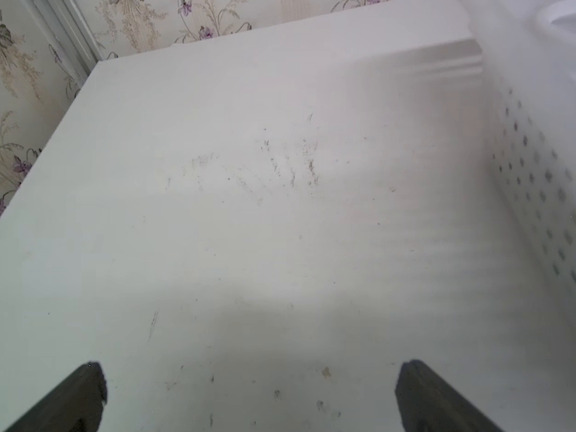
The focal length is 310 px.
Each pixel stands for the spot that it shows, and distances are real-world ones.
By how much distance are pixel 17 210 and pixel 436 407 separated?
0.35 meters

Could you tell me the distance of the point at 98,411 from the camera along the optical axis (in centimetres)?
9.0

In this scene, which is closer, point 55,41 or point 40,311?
point 40,311

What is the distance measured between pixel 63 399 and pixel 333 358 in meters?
0.13

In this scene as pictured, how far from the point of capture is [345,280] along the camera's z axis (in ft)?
0.64

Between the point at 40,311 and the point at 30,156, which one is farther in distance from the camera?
the point at 30,156

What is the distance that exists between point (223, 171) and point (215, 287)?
10.0 centimetres

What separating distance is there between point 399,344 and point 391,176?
111mm

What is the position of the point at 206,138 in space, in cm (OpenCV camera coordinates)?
(-8.0, -7.0, 28.9)

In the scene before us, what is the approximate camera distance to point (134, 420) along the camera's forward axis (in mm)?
162

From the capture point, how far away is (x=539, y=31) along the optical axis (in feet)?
0.51

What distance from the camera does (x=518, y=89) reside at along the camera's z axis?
11.8 centimetres

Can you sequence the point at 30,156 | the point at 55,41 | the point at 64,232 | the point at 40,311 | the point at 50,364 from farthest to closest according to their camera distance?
1. the point at 55,41
2. the point at 30,156
3. the point at 64,232
4. the point at 40,311
5. the point at 50,364

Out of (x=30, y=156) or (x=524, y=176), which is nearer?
(x=524, y=176)

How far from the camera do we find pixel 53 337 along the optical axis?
19.4 centimetres

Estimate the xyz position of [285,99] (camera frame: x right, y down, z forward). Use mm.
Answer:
(-4, -109, 305)

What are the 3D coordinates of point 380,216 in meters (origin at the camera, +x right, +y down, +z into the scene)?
(0.060, 0.000, 0.216)

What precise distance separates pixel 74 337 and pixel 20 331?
0.05 metres

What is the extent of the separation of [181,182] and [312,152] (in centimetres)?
11.4

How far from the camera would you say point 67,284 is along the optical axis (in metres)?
0.22

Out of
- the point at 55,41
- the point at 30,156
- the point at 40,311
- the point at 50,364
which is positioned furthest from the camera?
the point at 55,41

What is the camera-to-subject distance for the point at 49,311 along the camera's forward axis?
20.5 cm

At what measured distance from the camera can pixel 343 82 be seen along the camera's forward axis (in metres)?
0.31
